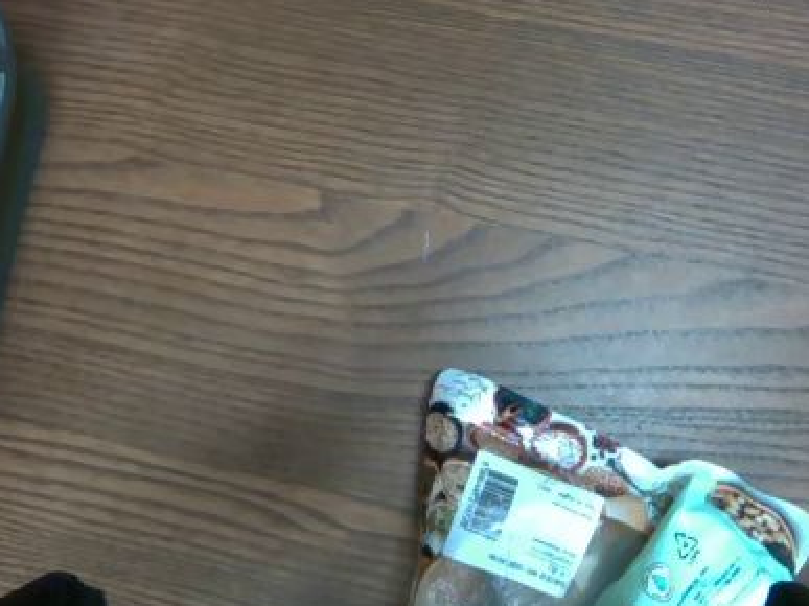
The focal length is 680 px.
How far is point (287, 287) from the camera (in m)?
0.283
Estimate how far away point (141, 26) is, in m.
0.293
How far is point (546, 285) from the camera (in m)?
0.277
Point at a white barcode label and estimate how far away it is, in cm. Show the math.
Location: (527, 517)
Opposite edges: (461, 502), (586, 548)
Span in the image = √((586 − 461)² + (548 − 502)²) = 133 px
True span ≈ 4.8 cm
Distance = focal length × true span / span in the image = 680 × 4.8 / 133 = 24.5 cm
